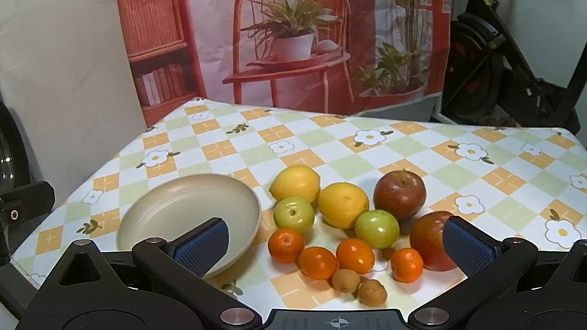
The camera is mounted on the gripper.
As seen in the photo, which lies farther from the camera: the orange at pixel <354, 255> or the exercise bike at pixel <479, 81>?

exercise bike

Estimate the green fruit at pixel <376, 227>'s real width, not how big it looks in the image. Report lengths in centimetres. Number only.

4.8

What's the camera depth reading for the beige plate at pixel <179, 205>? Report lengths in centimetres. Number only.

42.7

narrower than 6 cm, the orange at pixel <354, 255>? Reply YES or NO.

YES.

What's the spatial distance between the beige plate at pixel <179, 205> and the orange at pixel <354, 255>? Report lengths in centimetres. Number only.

26.2

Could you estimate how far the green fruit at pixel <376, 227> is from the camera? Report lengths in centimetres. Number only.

34.6

